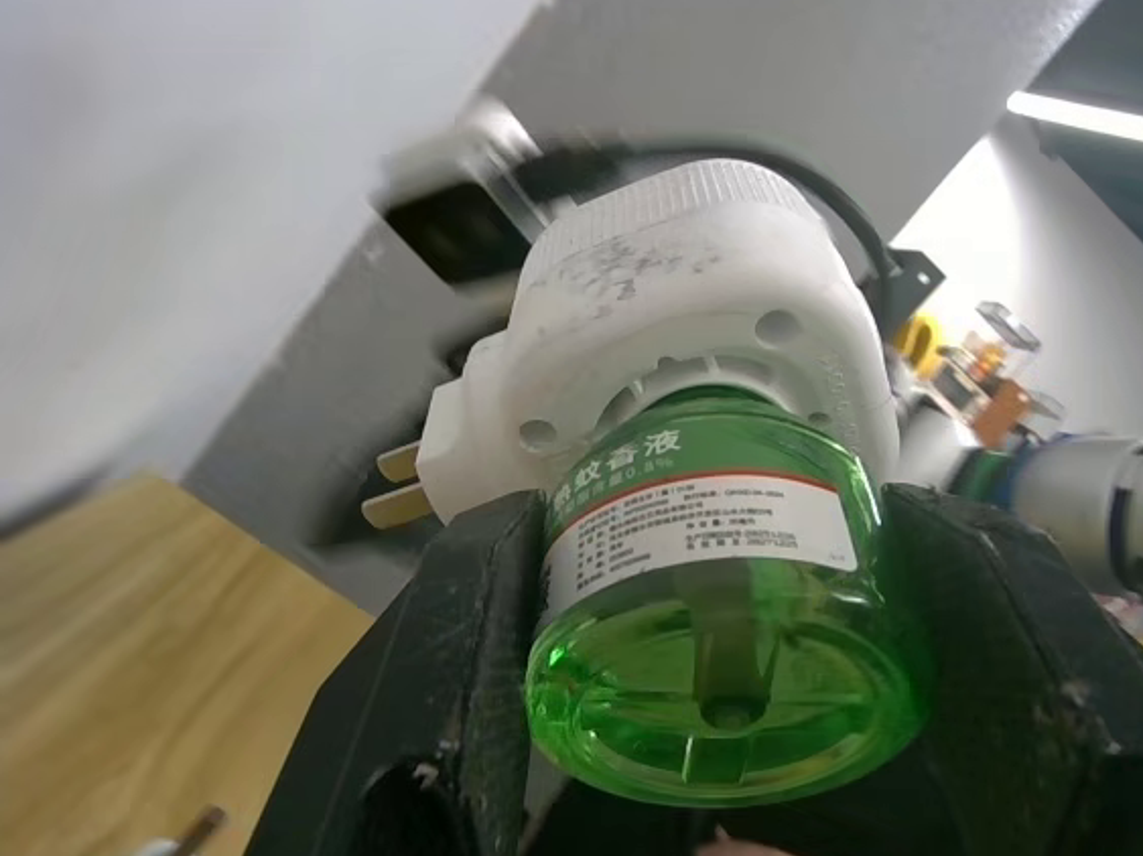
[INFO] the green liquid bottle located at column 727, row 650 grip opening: 3.6 centimeters
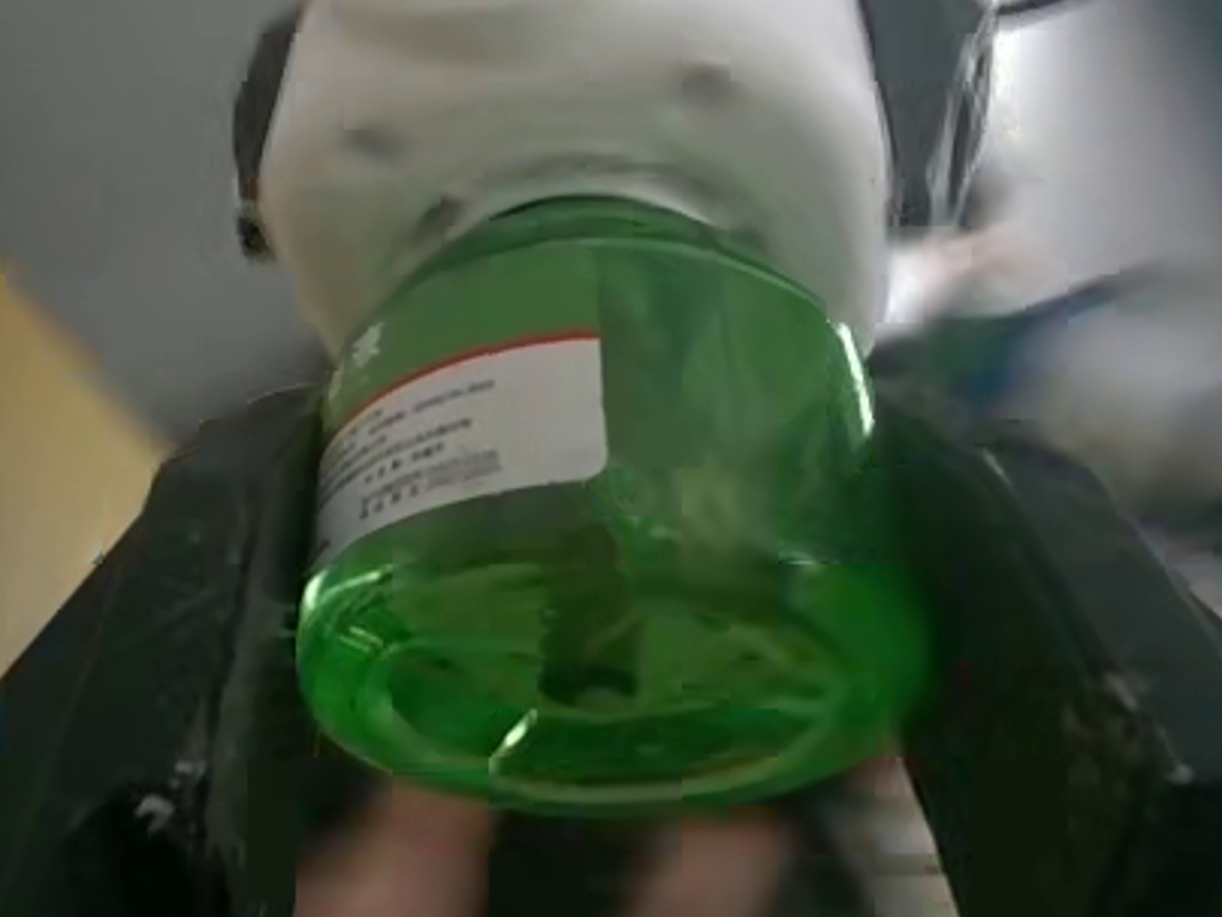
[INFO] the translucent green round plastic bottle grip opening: 3.7 centimeters
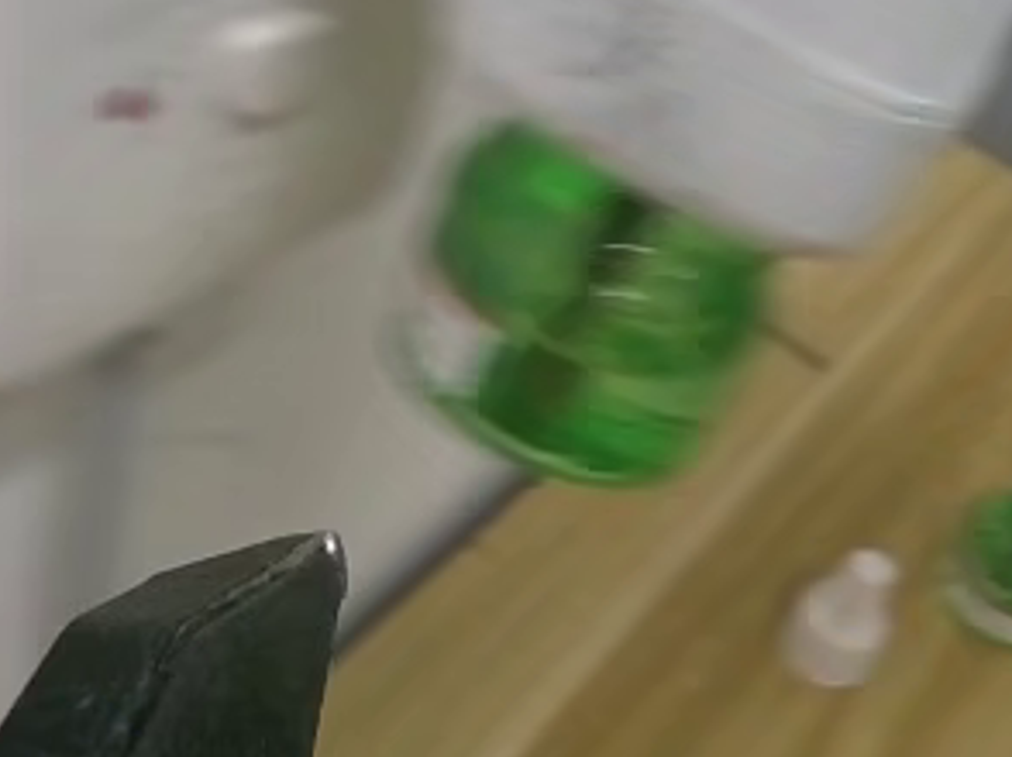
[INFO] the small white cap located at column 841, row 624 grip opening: 2.7 centimeters
